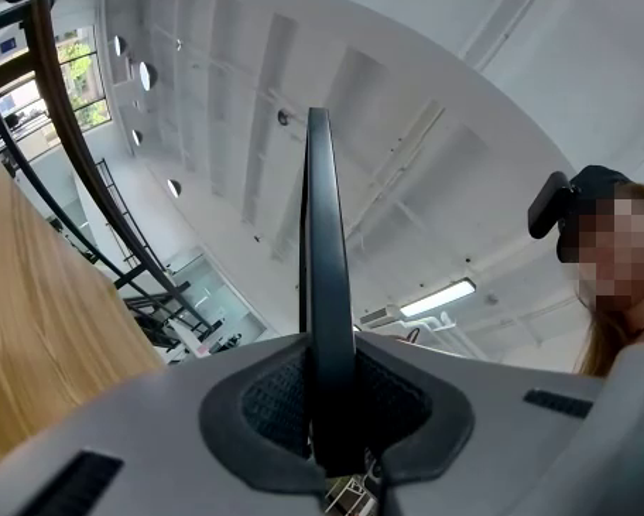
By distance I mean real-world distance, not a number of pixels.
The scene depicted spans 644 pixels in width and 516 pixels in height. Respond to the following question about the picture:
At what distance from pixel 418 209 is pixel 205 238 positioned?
5.927 meters

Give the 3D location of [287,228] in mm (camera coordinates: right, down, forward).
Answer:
(-833, -704, 5070)

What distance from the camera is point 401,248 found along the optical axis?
10.212 feet

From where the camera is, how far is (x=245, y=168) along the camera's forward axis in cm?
476.5

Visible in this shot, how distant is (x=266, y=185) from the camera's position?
4.740m

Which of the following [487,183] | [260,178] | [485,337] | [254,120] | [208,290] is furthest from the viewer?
[208,290]

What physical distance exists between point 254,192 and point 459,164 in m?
4.784

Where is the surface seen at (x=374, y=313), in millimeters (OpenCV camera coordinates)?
(870, 926, 3494)

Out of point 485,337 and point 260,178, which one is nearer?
point 485,337

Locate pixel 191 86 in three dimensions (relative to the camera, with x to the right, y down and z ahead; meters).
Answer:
(-3.264, -4.060, 3.798)

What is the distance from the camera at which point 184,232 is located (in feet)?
19.526

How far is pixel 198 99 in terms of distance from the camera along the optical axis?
13.065 ft

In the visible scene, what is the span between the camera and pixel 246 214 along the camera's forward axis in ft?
20.228

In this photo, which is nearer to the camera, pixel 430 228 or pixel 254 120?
pixel 430 228

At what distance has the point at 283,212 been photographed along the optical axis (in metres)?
4.724

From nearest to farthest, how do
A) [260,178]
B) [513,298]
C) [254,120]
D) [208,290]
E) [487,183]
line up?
[487,183], [513,298], [254,120], [260,178], [208,290]

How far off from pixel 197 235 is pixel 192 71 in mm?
4512

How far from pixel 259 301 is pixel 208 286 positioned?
163.2 centimetres

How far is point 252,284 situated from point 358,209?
4.398 meters

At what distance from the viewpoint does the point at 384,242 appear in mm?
3264

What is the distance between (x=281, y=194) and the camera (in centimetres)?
456.9

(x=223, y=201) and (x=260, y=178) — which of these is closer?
(x=260, y=178)

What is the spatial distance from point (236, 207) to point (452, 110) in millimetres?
6495
